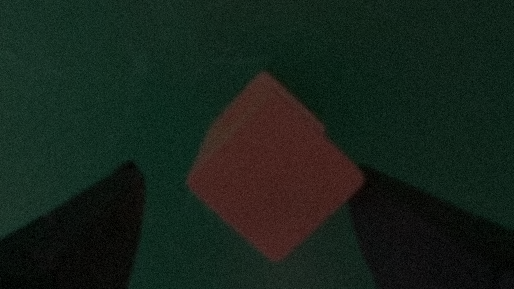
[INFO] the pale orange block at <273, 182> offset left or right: 4 millimetres to the right
